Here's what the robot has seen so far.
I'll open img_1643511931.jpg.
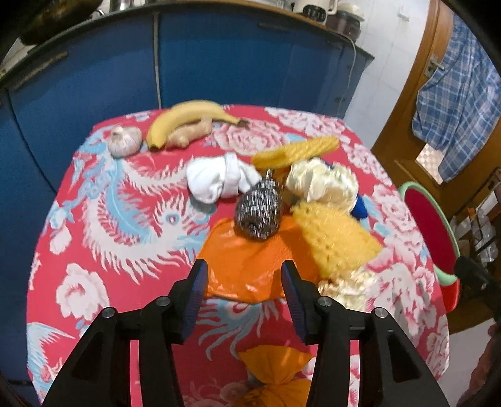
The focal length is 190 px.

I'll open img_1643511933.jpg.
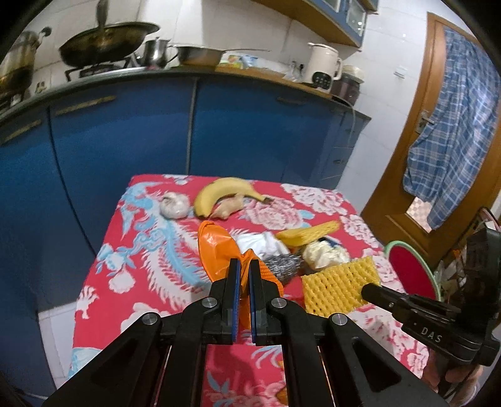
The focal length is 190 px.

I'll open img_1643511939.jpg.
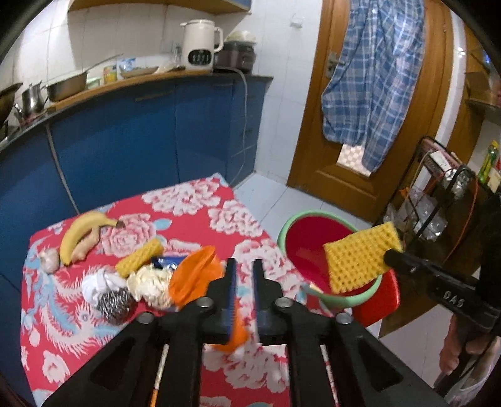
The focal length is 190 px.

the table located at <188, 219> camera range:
37.3 cm.
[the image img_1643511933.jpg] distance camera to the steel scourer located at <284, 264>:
25.1 cm.
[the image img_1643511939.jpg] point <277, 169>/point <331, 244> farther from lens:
Point <277, 169>.
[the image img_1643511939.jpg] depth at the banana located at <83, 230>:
28.7 cm.
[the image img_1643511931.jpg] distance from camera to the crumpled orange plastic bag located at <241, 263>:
15.2 cm.
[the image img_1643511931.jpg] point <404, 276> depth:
17.4 cm.
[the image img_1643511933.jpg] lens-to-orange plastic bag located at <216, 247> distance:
14.3 cm.
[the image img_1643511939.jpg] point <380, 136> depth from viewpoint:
82.0 cm.
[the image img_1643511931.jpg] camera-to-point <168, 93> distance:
41.1 cm.
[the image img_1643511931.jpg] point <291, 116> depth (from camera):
35.1 cm.
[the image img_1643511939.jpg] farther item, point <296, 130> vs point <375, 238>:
Point <296, 130>.
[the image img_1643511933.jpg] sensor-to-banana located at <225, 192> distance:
38.3 cm.
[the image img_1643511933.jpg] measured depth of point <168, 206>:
30.8 cm.
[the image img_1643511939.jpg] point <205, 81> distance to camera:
66.5 cm.
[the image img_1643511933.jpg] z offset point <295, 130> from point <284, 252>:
46.0 cm.
